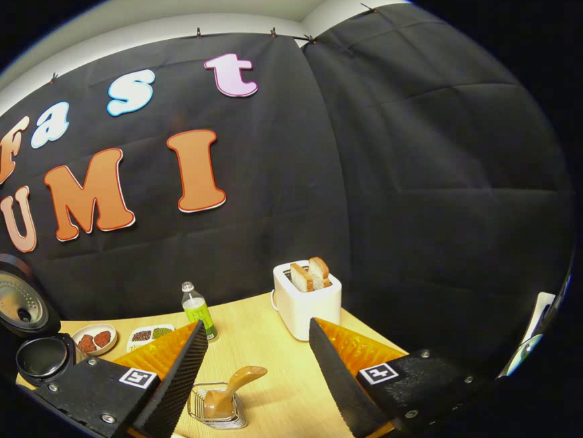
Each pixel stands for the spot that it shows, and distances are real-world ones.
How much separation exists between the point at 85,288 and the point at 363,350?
0.93m

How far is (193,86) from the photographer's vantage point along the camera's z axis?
57.8 centimetres

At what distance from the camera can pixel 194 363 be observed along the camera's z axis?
92 millimetres

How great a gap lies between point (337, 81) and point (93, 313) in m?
1.51

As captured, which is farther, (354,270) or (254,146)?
(354,270)

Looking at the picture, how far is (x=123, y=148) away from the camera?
508mm

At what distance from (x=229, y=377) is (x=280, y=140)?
824 millimetres

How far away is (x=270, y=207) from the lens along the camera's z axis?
755mm

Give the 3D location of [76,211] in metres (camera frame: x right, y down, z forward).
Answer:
(-0.719, -0.039, 0.449)

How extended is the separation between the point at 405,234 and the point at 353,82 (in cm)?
68.0

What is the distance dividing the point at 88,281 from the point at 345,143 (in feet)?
3.87

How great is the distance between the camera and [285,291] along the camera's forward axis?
468mm

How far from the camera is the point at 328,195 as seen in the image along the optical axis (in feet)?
2.75

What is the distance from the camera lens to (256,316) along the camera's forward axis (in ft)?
1.91

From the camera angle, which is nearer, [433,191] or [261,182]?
[433,191]

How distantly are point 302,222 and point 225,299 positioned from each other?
0.45m

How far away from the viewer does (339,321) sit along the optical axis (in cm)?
46.7

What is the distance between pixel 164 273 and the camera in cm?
62.7

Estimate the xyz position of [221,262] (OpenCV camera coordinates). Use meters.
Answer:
(-0.241, 0.173, 0.709)

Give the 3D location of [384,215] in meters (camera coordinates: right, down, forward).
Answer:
(0.335, -0.015, 0.717)

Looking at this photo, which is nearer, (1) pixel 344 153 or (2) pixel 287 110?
(2) pixel 287 110
